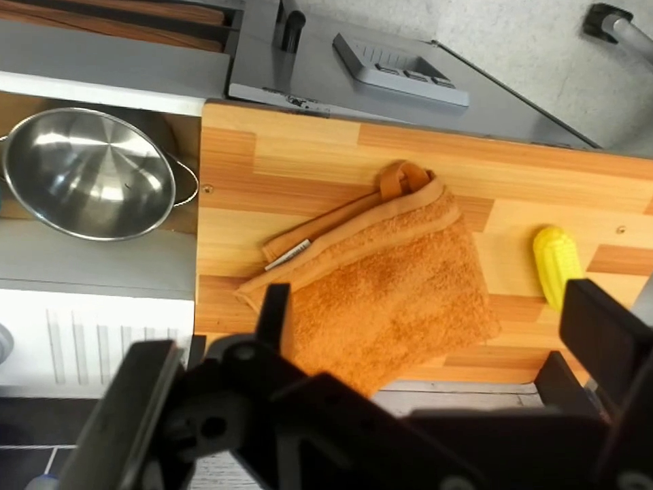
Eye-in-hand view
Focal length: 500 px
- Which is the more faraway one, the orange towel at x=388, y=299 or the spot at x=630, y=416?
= orange towel at x=388, y=299
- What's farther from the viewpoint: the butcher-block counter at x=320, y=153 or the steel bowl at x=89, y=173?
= steel bowl
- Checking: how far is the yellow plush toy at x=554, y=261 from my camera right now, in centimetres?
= 40.0
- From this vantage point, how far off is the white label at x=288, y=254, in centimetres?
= 37.9
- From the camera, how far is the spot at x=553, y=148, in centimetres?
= 37.1
